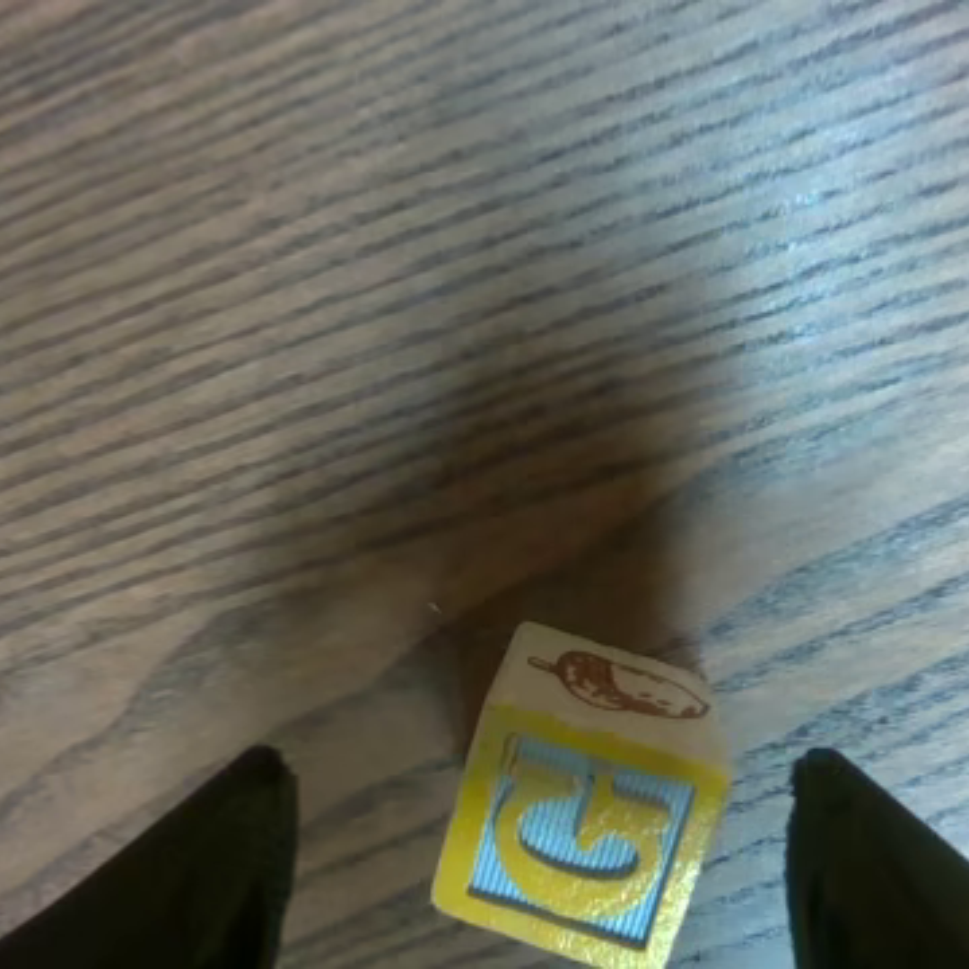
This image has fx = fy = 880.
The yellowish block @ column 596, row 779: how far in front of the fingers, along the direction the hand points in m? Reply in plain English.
Roughly 0.006 m.
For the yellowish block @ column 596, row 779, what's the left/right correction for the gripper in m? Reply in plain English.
Estimate: 0.008 m right.
